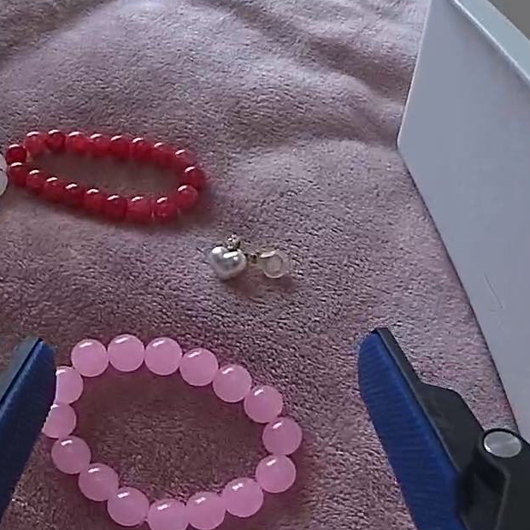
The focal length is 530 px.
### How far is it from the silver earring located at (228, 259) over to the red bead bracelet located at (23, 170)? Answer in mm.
93

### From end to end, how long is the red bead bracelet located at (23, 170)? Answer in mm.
82

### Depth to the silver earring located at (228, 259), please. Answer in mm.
181

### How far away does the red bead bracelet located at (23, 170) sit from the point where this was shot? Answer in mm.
207

